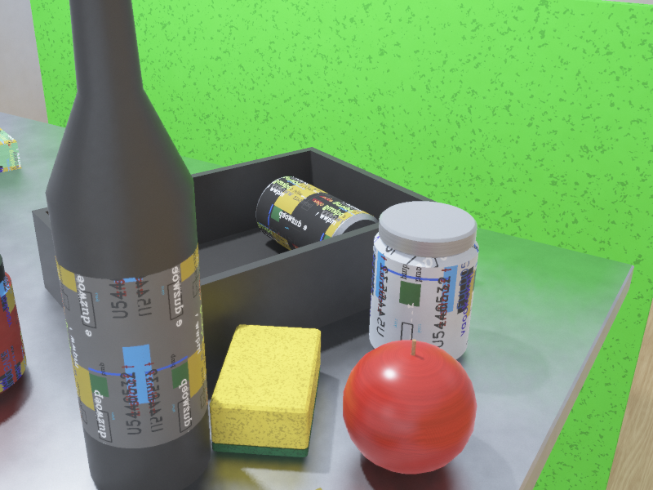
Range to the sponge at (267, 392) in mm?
Approximately 475 mm
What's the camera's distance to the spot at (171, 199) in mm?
Approximately 374 mm
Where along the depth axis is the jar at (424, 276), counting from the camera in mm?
Approximately 526 mm
